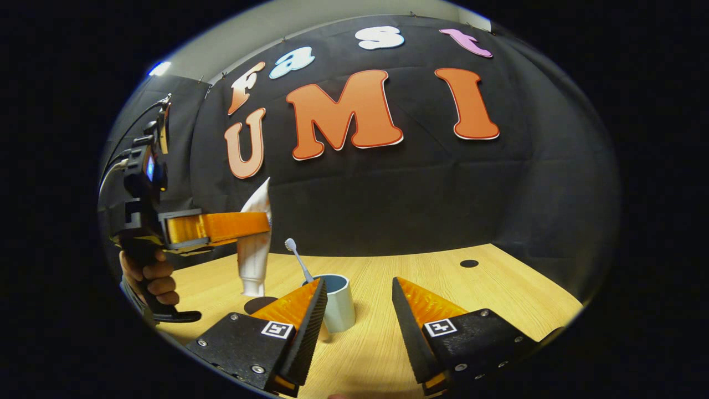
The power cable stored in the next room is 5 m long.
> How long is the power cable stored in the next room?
5 m long
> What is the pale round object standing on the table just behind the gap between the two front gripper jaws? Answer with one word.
Cup
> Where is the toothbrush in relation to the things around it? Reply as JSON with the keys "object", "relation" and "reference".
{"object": "toothbrush", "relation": "in", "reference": "cup"}
> Tell me whether the pale cup seen at 336,303 is closer to the camera than the wooden desk seen at 442,287.
Yes
> If you measured from the camera, how much farther would the point at 315,274 be than the dark round coaster seen at 258,303? (Unit: centimeters) Round it.
17cm
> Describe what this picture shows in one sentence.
A fisheye view shows a gripper's two jaws over a light wooden table with a toothbrush in a cup, while a second gripper on the left holds a white tube in front of a black backdrop with colourful letters.
> How far do you reckon the point at 315,274 is from the dark round coaster seen at 258,303? (Unit: centimeters) Round it.
20cm
